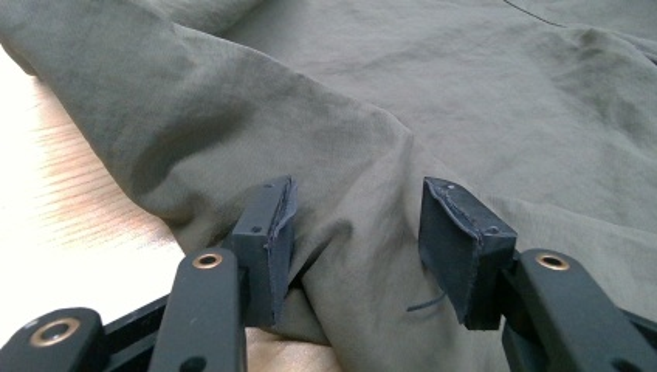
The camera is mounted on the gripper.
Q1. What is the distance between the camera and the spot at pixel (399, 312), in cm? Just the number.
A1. 8.8

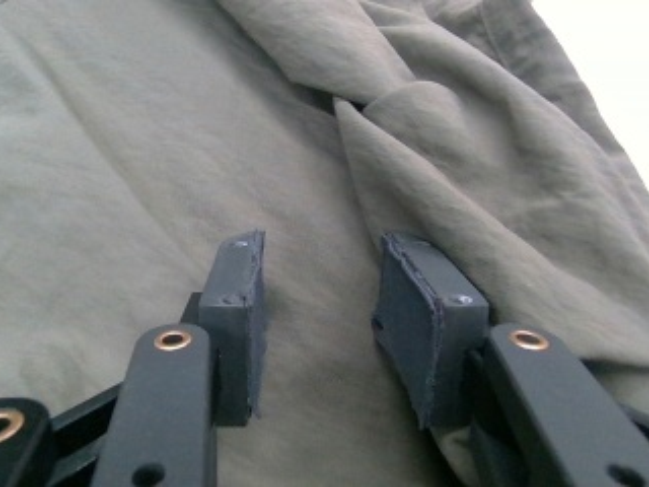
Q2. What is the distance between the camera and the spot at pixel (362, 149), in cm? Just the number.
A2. 11.1

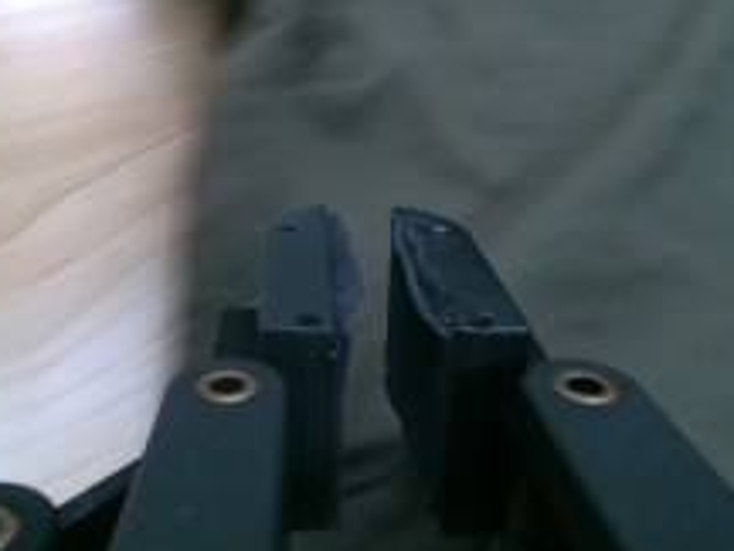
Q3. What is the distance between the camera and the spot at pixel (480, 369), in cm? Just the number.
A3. 7.9

